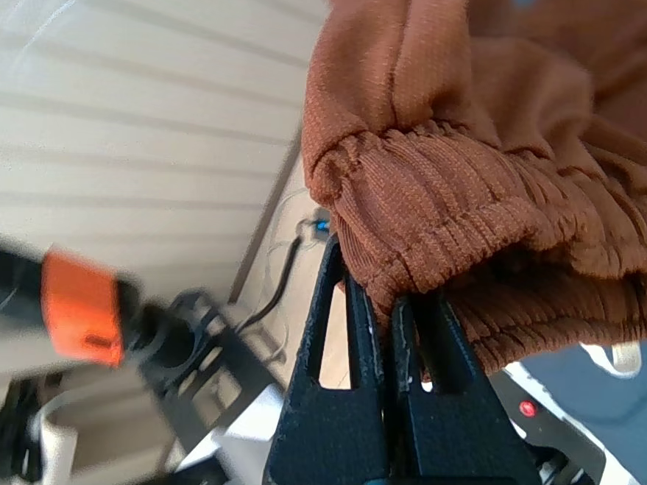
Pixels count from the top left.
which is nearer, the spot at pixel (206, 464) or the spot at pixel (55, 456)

The spot at pixel (206, 464).

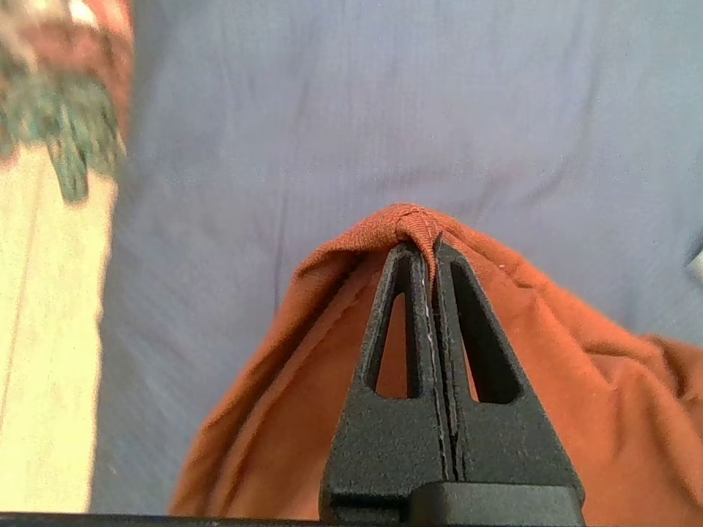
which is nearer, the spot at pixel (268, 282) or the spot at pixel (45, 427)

The spot at pixel (268, 282).

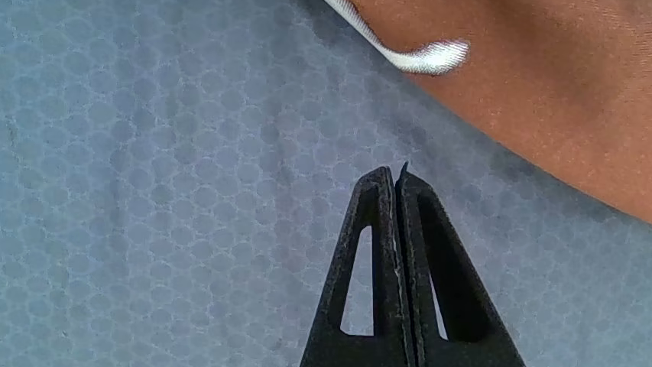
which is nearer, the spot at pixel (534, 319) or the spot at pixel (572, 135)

The spot at pixel (572, 135).

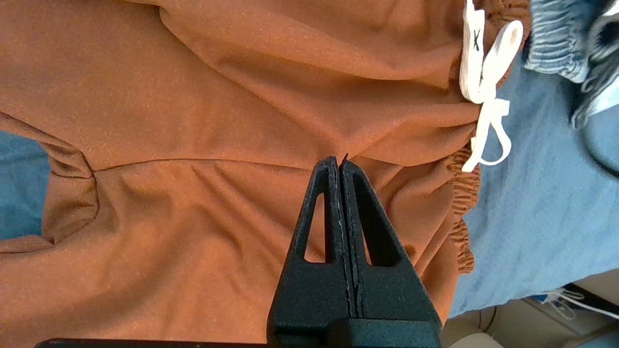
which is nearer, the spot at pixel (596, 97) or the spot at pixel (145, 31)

The spot at pixel (145, 31).

